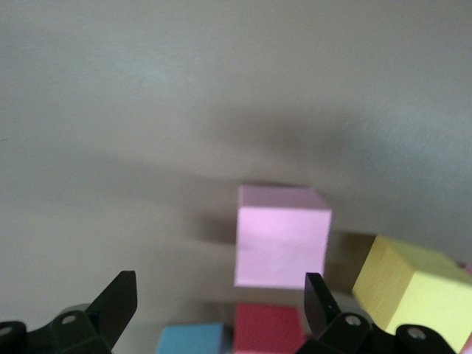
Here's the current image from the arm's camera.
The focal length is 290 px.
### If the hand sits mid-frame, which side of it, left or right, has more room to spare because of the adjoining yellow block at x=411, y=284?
left

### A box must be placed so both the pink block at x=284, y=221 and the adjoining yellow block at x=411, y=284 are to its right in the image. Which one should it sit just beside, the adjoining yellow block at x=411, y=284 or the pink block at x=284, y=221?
the pink block

